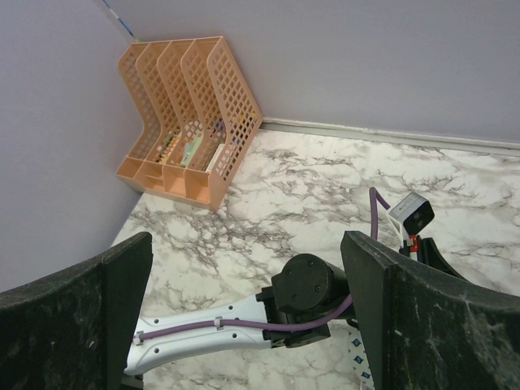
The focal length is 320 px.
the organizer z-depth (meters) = 0.809
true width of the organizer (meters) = 0.361
